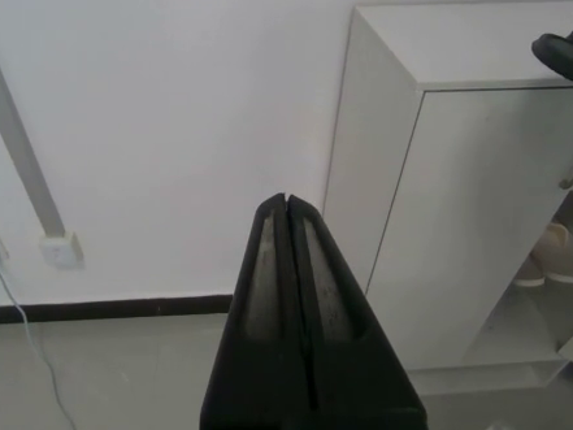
What is the distance between the camera and the cabinet at (461, 248)? [mm] 653mm
Please report how much more distance separates the camera from the spot at pixel (82, 217) than from the spot at pixel (533, 227). [mm] 225mm
From the camera, how far is the spot at pixel (169, 142)? [mm] 791mm
Work out how far the cabinet at (461, 248) is from the spot at pixel (477, 411). [mm] 591mm
Could you check if the spot at pixel (187, 170) is closer to the camera than 400mm? no
How far does the camera sit from the spot at pixel (92, 266)? [mm] 975mm
